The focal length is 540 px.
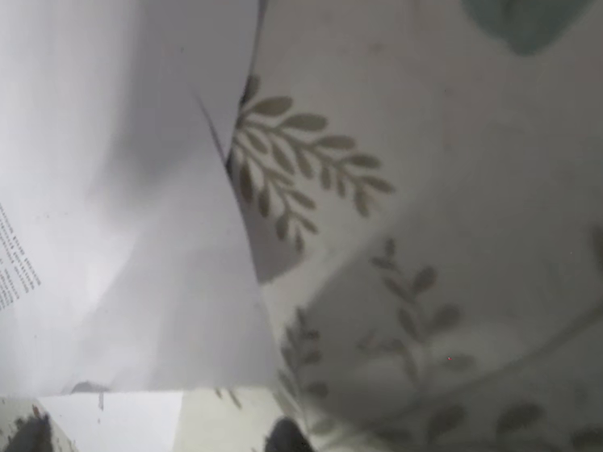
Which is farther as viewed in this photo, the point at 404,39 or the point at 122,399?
the point at 122,399

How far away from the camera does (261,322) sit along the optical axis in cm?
10.6

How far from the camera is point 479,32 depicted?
0.206ft

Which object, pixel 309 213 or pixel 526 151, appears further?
pixel 309 213

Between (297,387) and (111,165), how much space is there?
56 millimetres

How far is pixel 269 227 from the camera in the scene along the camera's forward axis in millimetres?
94

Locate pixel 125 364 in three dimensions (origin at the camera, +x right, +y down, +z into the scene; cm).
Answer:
(-4.9, 3.6, 14.9)

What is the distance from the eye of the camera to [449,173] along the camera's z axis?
7.2 cm

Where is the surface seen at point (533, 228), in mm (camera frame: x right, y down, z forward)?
(25, 0, 70)

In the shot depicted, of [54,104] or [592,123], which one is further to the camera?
[54,104]

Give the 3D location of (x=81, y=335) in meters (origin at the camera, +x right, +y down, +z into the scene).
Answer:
(-0.067, 0.032, 0.161)

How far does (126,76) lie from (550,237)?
7.2 centimetres

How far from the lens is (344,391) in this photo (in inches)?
3.96

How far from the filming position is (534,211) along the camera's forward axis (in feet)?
0.23

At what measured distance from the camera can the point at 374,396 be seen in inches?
3.81

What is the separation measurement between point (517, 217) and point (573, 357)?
1.7 centimetres

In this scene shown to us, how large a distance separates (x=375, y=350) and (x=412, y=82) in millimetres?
41

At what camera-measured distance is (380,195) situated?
0.08 meters

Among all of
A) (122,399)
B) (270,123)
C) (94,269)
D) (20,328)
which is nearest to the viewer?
(270,123)

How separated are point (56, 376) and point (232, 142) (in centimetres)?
13.9

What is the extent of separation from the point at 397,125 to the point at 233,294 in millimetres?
49

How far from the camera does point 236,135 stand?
0.09m

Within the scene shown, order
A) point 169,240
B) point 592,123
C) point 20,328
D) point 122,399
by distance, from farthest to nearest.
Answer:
1. point 20,328
2. point 122,399
3. point 169,240
4. point 592,123
